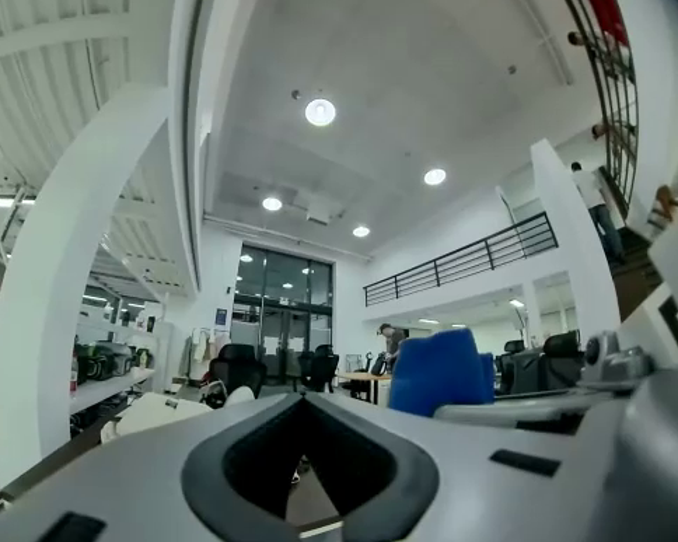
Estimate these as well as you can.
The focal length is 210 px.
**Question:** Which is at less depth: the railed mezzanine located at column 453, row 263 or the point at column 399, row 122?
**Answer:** Looks like the point at column 399, row 122.

